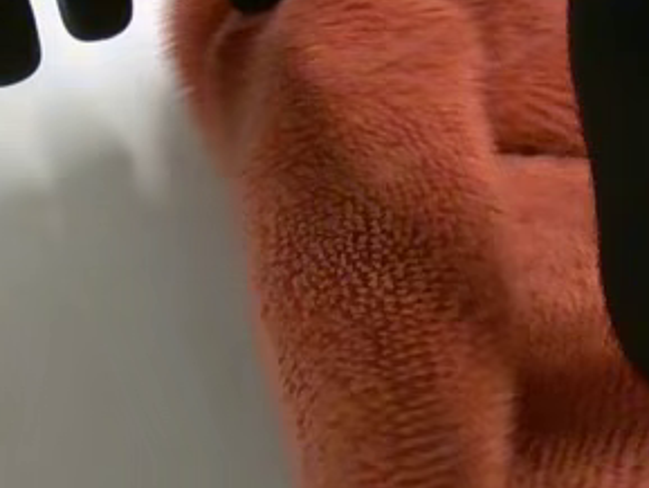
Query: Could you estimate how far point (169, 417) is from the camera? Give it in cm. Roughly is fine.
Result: approx. 14 cm
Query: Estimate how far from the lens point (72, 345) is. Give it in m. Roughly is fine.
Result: approx. 0.15 m
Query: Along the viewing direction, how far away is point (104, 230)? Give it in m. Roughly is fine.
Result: approx. 0.18 m
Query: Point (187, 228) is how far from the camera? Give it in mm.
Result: approx. 174 mm
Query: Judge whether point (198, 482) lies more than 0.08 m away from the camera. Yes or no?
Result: yes
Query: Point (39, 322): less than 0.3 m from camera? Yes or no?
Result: yes
